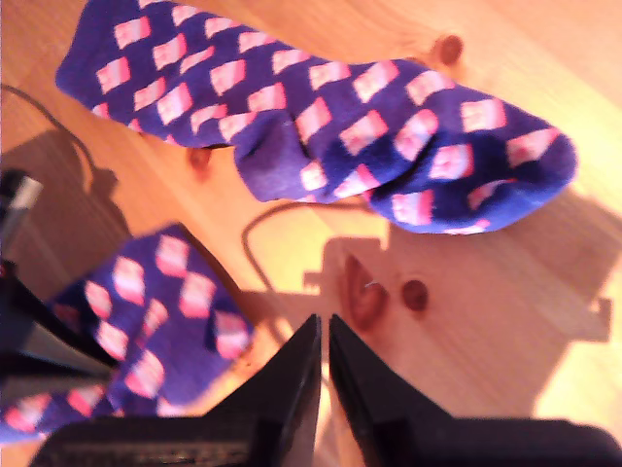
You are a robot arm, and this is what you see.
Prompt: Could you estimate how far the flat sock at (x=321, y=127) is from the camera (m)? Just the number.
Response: 0.218

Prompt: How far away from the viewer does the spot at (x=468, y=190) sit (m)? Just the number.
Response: 0.194

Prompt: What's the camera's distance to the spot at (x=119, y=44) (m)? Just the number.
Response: 0.272

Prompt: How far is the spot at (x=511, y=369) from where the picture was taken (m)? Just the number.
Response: 0.212

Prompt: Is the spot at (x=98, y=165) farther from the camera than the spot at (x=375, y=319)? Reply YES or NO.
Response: YES

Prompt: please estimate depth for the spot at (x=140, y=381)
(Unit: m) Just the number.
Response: 0.247

